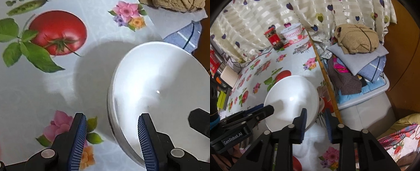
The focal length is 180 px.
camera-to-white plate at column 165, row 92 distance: 18.1 cm
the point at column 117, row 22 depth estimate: 23.2 cm
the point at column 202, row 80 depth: 16.0 cm
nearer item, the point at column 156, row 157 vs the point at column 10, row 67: the point at column 156, row 157
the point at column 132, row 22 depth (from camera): 23.8 cm
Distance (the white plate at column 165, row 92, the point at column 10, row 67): 16.1 cm
